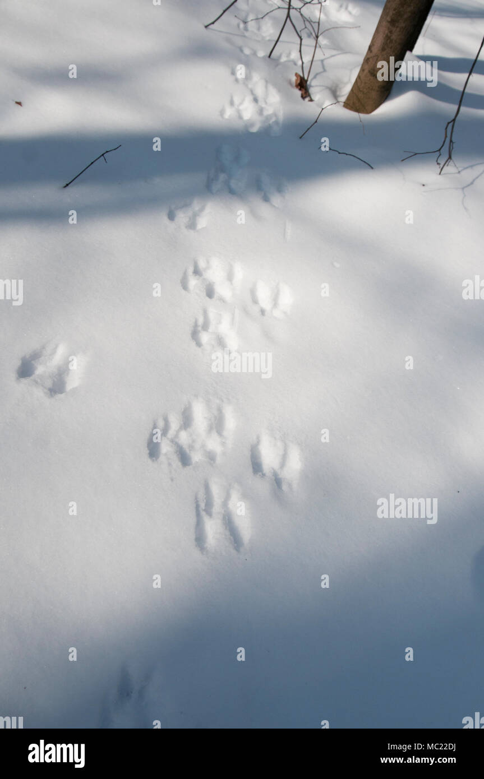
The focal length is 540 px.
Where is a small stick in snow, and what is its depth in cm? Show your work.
Location: (90, 164)
Endpoints: (62, 187), (120, 143)
Apparent span = √((120 − 62)² + (187 − 143)²) = 73 px
Actual span ≈ 11.3 cm
Distance = focal length × actual span ÷ apparent span = 540 × 11.3 ÷ 73 = 83.6 cm
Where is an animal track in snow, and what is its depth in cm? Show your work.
Location: (193, 433)
Endpoints: (148, 449), (234, 418)
Apparent span = √((234 − 148)² + (449 − 418)²) = 91 px
Actual span ≈ 11.7 cm
Distance = focal length × actual span ÷ apparent span = 540 × 11.7 ÷ 91 = 69.4 cm
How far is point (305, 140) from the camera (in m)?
0.922
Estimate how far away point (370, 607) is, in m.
0.629
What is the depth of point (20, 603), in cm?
59.5
